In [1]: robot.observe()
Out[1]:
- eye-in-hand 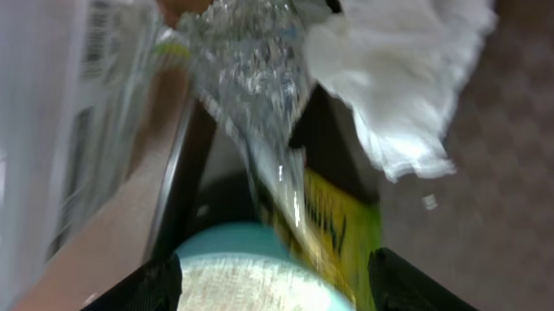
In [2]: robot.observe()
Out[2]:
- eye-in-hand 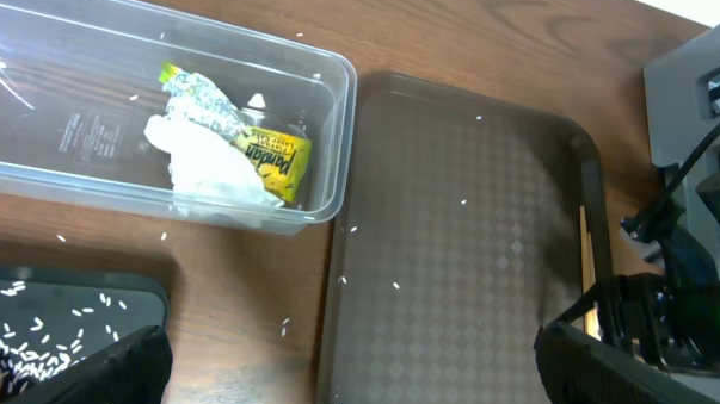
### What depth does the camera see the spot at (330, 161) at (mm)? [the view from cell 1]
Looking through the camera, the spot at (330, 161) is about 155 millimetres away.

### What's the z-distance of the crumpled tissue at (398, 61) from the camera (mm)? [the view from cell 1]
Along the camera's viewing axis, the crumpled tissue at (398, 61) is 125 millimetres out.

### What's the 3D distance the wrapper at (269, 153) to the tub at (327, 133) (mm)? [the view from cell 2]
Measured in 3D, the distance from the wrapper at (269, 153) to the tub at (327, 133) is 60 millimetres.

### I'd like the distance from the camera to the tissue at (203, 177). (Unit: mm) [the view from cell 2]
The camera depth at the tissue at (203, 177) is 294 millimetres.

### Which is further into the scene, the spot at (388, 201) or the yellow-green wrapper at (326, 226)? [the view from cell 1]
Out of the spot at (388, 201) and the yellow-green wrapper at (326, 226), the one further from the camera is the spot at (388, 201).

